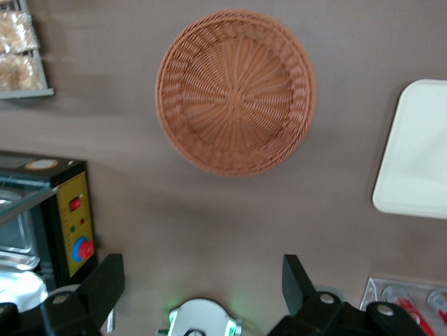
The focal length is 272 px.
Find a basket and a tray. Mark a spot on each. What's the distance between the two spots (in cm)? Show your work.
Basket: at (237, 91), depth ≈ 53.3 cm
Tray: at (419, 162), depth ≈ 53.3 cm
Difference across the image ≈ 38.7 cm
Depth difference = 53.3 - 53.3 = 0.0 cm
Distance = √(difference across the image² + depth difference²) = √(38.7² + 0.0²) = 38.7 cm
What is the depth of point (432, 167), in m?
0.53
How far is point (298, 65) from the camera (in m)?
0.47
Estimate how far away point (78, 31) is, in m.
0.54
